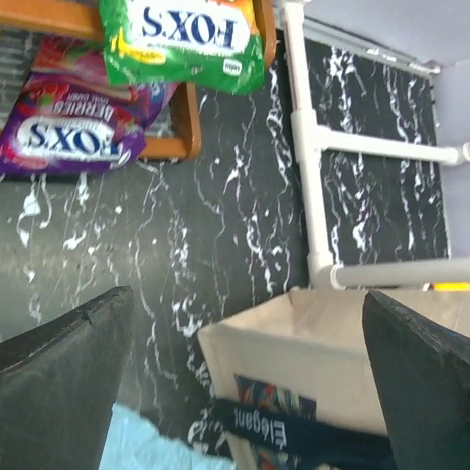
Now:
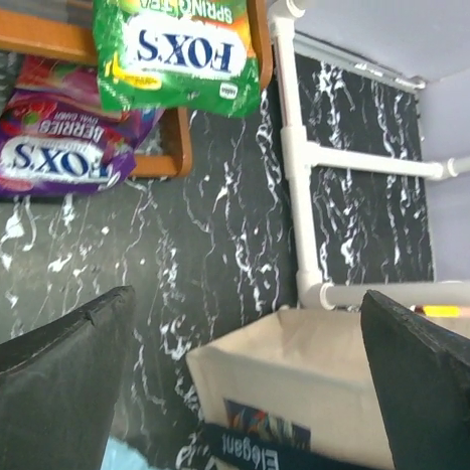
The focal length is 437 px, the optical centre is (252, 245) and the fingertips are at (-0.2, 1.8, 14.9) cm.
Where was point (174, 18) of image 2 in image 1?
out of view
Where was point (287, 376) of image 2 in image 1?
[294, 349]
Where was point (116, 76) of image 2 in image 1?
[121, 52]
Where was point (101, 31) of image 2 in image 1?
[106, 8]
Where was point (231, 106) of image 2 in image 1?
[236, 82]
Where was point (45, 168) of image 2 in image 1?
[59, 146]
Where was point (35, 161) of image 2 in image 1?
[49, 139]
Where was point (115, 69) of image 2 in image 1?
[120, 45]
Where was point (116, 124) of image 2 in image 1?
[126, 104]
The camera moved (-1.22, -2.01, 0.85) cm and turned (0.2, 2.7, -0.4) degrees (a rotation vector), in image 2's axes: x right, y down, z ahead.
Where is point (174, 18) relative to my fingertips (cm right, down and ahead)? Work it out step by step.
In image 1: out of view, so can't triangulate
Depth ≈ 27.9 cm
Right of the camera ≈ -5.1 cm
Down from the camera ≈ -14.7 cm
Offset = (right, down, depth) - fingertips = (-5.1, -14.7, 27.9) - (-0.2, 1.8, 14.9) = (-4.9, -16.5, 13.0) cm
Is that point where the fingertips would close? no
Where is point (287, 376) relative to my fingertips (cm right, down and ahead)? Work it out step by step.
In image 1: (294, 349)
Lens distortion: small
Corrected for the turn = (294, 349) rotated by (-0.2, -2.7, 0.4) degrees = (273, 350)
Parallax in y = 350 - 376 = -26 px
Pixels from centre = 350 - 245 = 105 px
Depth = (focal length * move down - pixels from centre * move ahead) / parallax = (437 * (-2.01) - 105 * 0.85) / (-26) = (-878.37 - 89.25) / (-26) = -967.62 / (-26) = 37.2 cm
Right of the camera = (x - centre x) * depth / focal length = (287 - 252) * 37.2 / 437 = 3.0 cm
Down from the camera = (y - centre y) * depth / focal length = (376 - 245) * 37.2 / 437 = 11.2 cm
Offset = (right, down, depth) - fingertips = (3.0, 11.2, 37.2) - (-0.2, 1.8, 14.9) = (3.2, 9.4, 22.3) cm
Is that point where the fingertips would close? no
